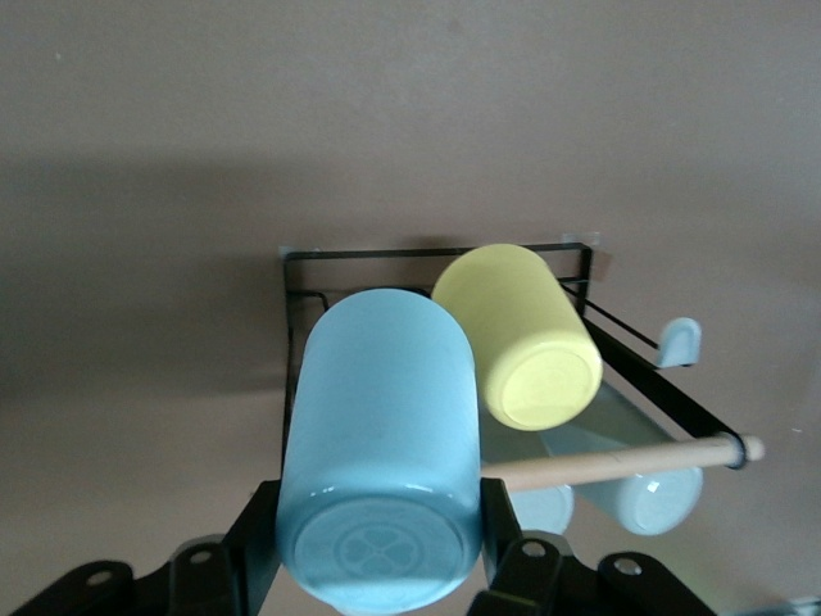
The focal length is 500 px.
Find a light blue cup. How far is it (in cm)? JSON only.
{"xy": [380, 520], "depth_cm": 12.0}
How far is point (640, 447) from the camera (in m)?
0.247
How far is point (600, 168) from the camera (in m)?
0.367
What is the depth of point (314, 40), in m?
0.296
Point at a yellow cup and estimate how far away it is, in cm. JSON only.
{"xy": [536, 358], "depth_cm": 22.8}
